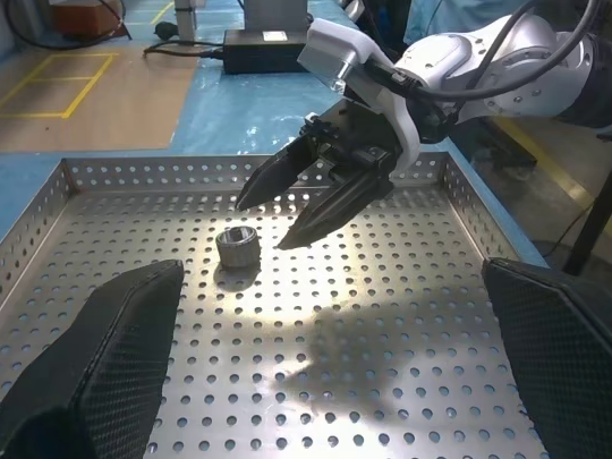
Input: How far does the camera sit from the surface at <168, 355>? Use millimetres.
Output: 90
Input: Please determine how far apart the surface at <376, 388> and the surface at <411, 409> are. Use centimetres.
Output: 2.3
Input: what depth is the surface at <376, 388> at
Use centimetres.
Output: 26.8
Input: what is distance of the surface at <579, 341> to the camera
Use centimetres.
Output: 7.1
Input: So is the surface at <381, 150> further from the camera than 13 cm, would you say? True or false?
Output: true
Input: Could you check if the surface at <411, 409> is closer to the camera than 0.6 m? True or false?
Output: true
